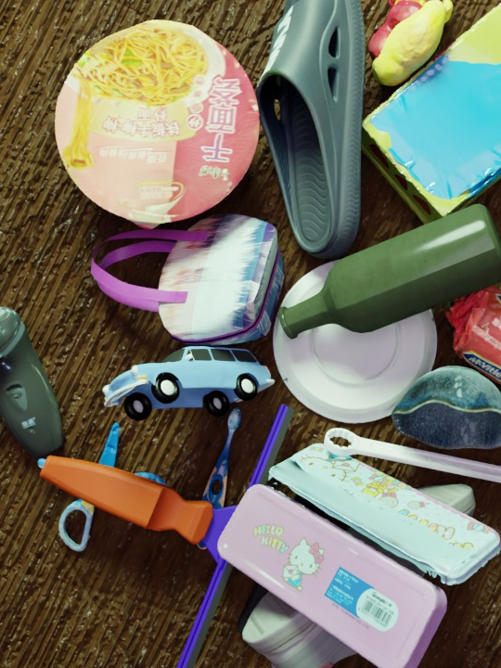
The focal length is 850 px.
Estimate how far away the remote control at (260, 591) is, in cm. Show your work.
Opposite edges: (316, 507), (236, 629)
Real size parallel to the image plane ≈ 13.6 cm
Size in pixels = √((316 - 236)² + (629 - 507)²) = 146 px
Distance from the camera = focal length × real size / size in pixels = 850 × 13.6 / 146 = 79.2 cm
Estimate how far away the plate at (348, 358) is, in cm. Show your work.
Opposite edges: (286, 292), (432, 369)
Real size parallel to the image plane ≈ 15.5 cm
Size in pixels = √((432 - 286)² + (369 - 292)²) = 165 px
Distance from the camera = focal length × real size / size in pixels = 850 × 15.5 / 165 = 79.8 cm
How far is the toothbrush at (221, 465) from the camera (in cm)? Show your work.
Opposite edges: (235, 407), (213, 508)
Real size parallel to the image plane ≈ 9.6 cm
Size in pixels = √((235 - 213)² + (508 - 407)²) = 103 px
Distance from the camera = focal length × real size / size in pixels = 850 × 9.6 / 103 = 79.2 cm
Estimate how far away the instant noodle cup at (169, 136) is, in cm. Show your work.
Opposite edges: (153, 19), (153, 228)
Real size parallel to the image plane ≈ 19.1 cm
Size in pixels = 228 - 19 = 209 px
Distance from the camera = focal length × real size / size in pixels = 850 × 19.1 / 209 = 77.7 cm
